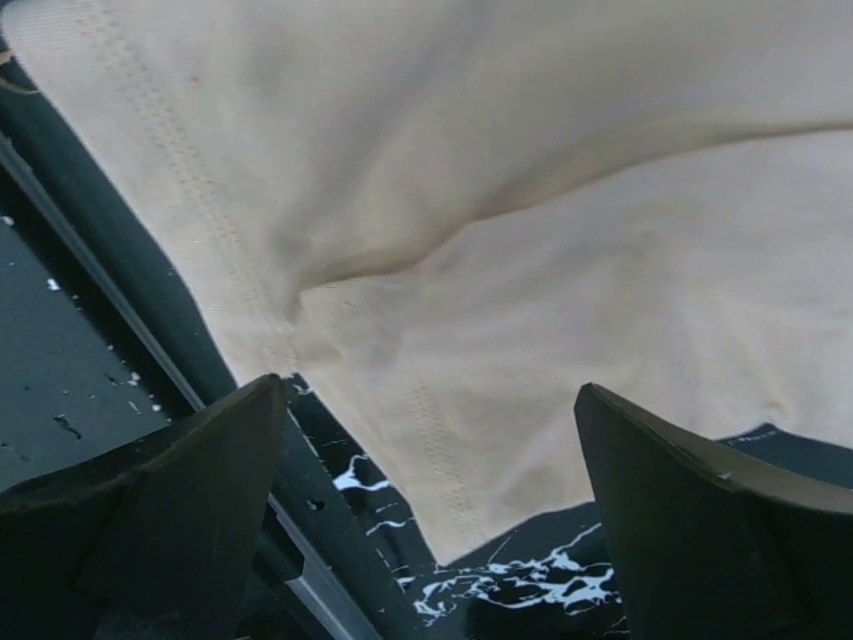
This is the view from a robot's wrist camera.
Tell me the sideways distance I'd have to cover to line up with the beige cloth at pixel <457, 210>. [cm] 1.0 cm right, more or less.
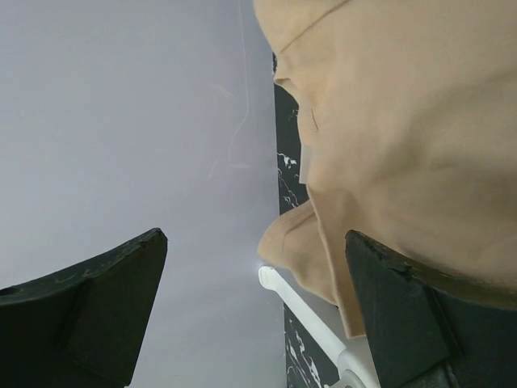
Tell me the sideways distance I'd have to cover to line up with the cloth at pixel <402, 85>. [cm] 6.3 cm right, more or less.
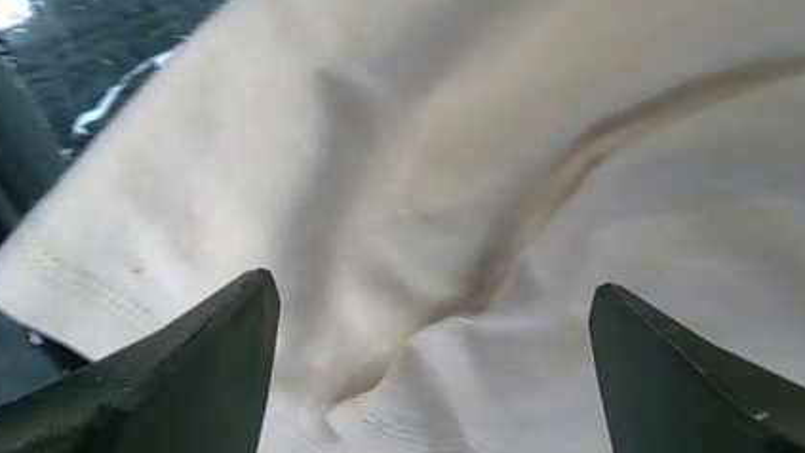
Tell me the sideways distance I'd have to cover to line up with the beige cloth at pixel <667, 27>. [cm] 4.7 cm right, more or less.
